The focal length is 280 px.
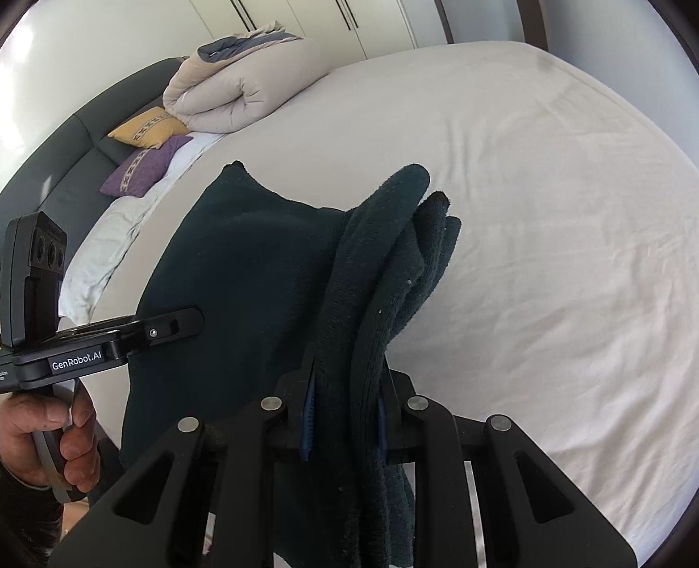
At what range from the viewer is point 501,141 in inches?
14.30

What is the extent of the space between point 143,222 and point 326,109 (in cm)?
79.8

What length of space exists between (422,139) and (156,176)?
1118 millimetres

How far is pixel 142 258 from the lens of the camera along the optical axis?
2.109ft

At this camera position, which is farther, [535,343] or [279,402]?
[535,343]

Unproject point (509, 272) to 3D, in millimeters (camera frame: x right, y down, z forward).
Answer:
(164, -11, 249)

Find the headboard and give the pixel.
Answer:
(60, 171)

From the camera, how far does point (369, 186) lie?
40.6 centimetres

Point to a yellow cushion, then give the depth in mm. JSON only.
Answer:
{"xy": [145, 127], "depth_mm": 973}

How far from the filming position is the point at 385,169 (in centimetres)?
41.8

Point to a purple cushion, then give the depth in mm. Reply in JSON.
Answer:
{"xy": [145, 167], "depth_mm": 901}

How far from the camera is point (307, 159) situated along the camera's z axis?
0.54 metres

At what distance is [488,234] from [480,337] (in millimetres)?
124

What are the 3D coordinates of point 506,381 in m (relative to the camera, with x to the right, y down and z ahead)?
(0.134, 0.083, 0.195)

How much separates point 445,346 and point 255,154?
730mm

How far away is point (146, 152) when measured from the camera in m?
0.92

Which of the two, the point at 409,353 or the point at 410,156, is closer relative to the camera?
the point at 409,353

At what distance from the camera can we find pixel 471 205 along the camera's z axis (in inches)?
12.32

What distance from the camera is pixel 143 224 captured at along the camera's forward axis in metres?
0.83

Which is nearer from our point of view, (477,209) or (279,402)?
(279,402)

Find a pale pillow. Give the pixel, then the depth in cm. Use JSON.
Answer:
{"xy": [109, 242], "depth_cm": 78.7}
